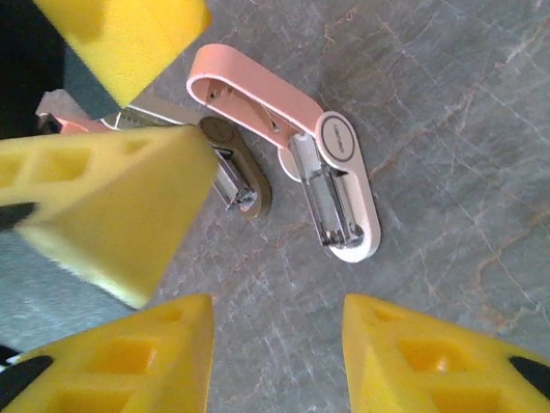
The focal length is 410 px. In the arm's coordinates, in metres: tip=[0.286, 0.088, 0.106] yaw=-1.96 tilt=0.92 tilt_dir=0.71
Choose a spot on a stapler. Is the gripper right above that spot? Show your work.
Stapler: pixel (339, 138)
Going straight down, the gripper lands at: (462, 240)
Error right in the image ≈ -0.048 m
Error up in the image ≈ 0.038 m
Image right, in the arm's axes = (cos(yaw), sin(yaw)) = (cos(-1.96), sin(-1.96)) = (-0.379, -0.925)
Image up, in the arm's axes = (-sin(yaw), cos(yaw)) = (0.925, -0.379)
Move = error right × image right + error up × image up = -0.048 × (-0.379, -0.925) + 0.038 × (0.925, -0.379) = (0.053, 0.030) m
Target = tip + move = (0.286, 0.088) + (0.053, 0.030) = (0.339, 0.118) m
Length of the move = √(0.053² + 0.030²) = 0.061 m
Lined up (within 0.02 m)? 0.061 ≥ 0.02, so no
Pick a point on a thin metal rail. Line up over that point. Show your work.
Thin metal rail: pixel (237, 174)
Going straight down, the gripper lands at: (462, 240)
Error right in the image ≈ -0.122 m
Error up in the image ≈ 0.016 m
Image right, in the arm's axes = (cos(yaw), sin(yaw)) = (cos(-1.96), sin(-1.96)) = (-0.379, -0.925)
Image up, in the arm's axes = (-sin(yaw), cos(yaw)) = (0.925, -0.379)
Move = error right × image right + error up × image up = -0.122 × (-0.379, -0.925) + 0.016 × (0.925, -0.379) = (0.061, 0.107) m
Target = tip + move = (0.286, 0.088) + (0.061, 0.107) = (0.347, 0.195) m
Length of the move = √(0.061² + 0.107²) = 0.123 m
Already lined up (within 0.02 m)? 0.123 ≥ 0.02, so no
